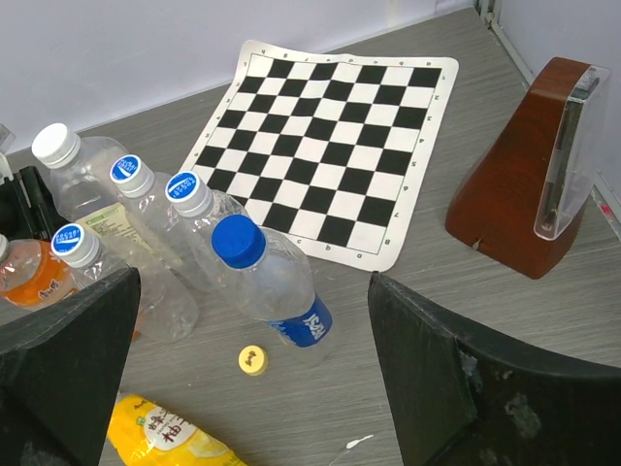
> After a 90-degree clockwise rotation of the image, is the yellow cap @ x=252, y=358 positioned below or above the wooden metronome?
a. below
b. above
b
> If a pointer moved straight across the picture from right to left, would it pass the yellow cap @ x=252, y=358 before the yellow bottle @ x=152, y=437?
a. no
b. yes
b
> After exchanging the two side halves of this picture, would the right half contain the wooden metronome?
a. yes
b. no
b
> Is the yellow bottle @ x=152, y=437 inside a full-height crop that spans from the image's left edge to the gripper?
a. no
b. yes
b
